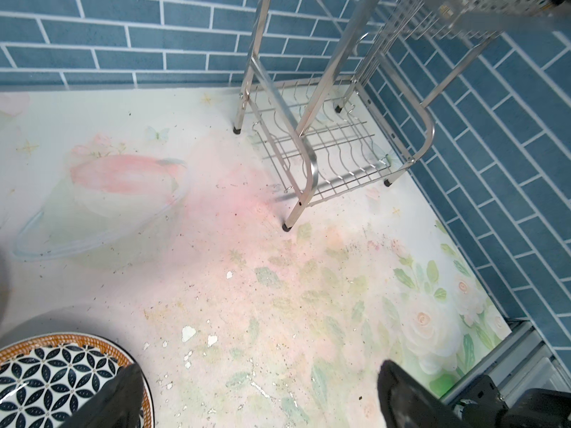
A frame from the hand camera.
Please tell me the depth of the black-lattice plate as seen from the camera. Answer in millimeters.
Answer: The camera is separated from the black-lattice plate by 215 millimetres.
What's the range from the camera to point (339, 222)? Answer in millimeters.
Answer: From the lens, point (339, 222) is about 504 millimetres away.
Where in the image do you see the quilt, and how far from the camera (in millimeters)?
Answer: There isn't a quilt in this view.
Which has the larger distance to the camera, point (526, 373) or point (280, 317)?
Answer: Of point (526, 373) and point (280, 317), the camera is farther from point (526, 373).
